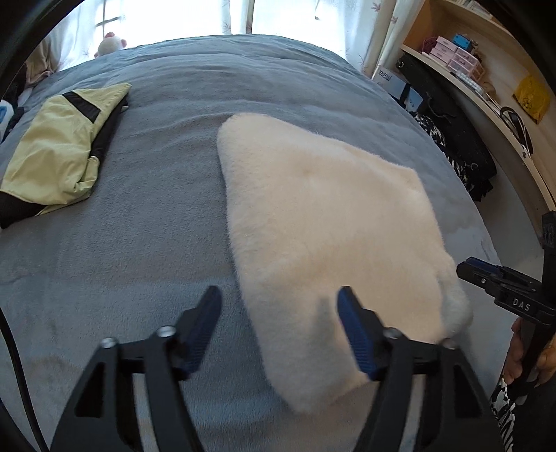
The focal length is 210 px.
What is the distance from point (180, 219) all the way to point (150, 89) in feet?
1.157

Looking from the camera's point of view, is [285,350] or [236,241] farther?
[236,241]

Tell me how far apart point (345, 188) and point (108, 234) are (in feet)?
0.908

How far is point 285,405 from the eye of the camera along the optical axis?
0.158 m

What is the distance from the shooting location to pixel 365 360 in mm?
72

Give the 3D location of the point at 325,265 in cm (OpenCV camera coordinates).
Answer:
(3.7, 2.2, 15.8)

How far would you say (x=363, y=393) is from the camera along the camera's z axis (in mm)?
174

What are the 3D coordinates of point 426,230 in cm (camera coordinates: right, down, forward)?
(19.7, -0.7, 23.1)

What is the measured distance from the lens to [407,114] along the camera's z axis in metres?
0.560

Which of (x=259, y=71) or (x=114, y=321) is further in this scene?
(x=259, y=71)

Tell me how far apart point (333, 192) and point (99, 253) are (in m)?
0.268

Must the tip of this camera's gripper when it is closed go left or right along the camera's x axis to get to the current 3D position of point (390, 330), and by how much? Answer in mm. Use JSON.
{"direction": "right", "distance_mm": 48}

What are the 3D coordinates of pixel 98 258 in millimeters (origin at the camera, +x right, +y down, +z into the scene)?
(-204, 26, 181)

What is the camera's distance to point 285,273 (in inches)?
5.86

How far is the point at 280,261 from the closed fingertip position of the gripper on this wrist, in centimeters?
2.8

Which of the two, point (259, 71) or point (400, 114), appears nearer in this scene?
point (259, 71)

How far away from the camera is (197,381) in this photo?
154 millimetres

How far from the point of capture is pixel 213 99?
1.128ft

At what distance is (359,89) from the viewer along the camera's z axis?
1.738ft

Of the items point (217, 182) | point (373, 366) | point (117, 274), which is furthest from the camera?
point (217, 182)

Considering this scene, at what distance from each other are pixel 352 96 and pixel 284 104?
0.262m

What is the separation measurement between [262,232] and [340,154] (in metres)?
0.152

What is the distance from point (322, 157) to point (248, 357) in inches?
8.64

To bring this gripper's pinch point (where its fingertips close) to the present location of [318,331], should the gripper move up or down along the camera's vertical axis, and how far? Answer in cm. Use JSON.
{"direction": "down", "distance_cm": 3.3}

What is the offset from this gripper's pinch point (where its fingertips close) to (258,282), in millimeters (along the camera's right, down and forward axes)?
(-13, -1, 22)

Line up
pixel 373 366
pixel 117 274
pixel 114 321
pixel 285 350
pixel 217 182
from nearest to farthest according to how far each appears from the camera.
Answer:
pixel 373 366, pixel 285 350, pixel 114 321, pixel 117 274, pixel 217 182

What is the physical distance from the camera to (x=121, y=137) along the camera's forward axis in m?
0.257
